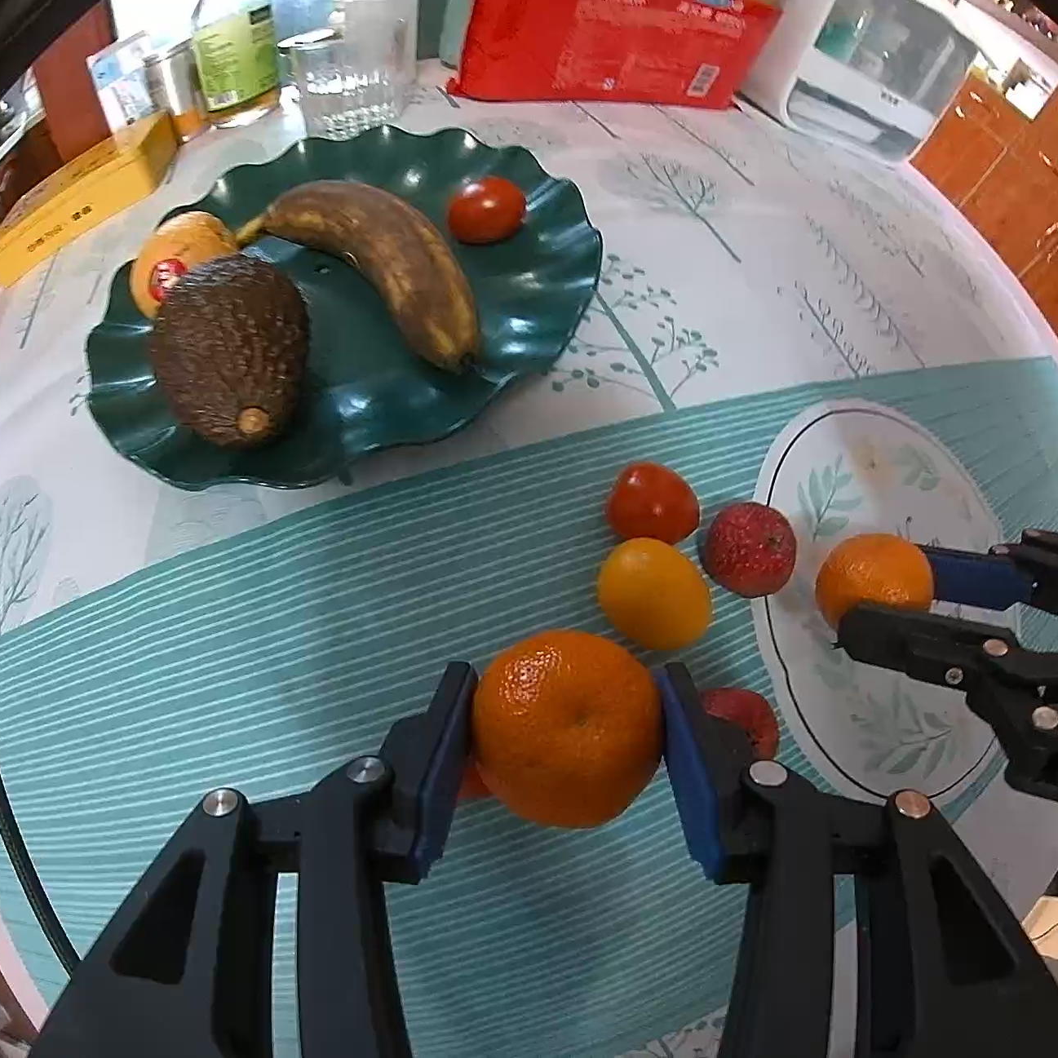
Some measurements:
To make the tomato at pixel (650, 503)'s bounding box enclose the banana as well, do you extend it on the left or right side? Left.
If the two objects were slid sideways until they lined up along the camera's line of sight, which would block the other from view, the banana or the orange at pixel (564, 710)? The orange.
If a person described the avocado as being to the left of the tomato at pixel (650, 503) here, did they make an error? No.
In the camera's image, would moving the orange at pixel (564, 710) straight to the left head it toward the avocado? Yes.
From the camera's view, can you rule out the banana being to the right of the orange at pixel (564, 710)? Yes.
